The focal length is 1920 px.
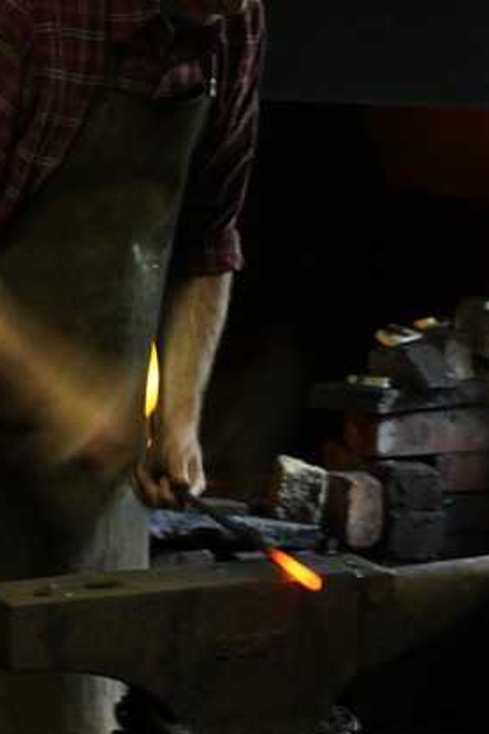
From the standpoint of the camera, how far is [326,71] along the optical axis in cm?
404

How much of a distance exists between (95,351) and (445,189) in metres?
2.84

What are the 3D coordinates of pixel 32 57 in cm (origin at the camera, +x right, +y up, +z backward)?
(-28, 40, -249)

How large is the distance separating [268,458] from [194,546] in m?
1.21

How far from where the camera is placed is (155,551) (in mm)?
4250

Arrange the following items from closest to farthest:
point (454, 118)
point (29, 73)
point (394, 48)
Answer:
point (29, 73), point (394, 48), point (454, 118)

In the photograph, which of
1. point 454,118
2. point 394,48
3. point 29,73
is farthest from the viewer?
point 454,118

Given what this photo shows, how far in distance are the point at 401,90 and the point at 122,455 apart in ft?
6.00

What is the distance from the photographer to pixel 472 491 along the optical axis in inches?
185

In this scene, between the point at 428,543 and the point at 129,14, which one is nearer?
the point at 129,14

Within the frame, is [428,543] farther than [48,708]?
Yes

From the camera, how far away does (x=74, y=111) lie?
8.36 ft

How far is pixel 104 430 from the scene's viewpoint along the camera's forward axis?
249 cm

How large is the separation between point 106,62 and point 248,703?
87 centimetres

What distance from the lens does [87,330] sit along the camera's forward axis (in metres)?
2.69

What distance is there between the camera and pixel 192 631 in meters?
2.23

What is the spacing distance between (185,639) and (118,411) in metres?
0.41

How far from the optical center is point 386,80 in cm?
411

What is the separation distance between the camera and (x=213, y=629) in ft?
7.35

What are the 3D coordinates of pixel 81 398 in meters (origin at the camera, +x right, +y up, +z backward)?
(-0.21, -0.04, -2.48)

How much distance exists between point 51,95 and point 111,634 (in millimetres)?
742

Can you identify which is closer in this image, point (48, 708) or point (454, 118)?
point (48, 708)

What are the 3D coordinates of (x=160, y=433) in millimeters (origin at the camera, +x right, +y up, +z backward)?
(-117, -94, -2687)
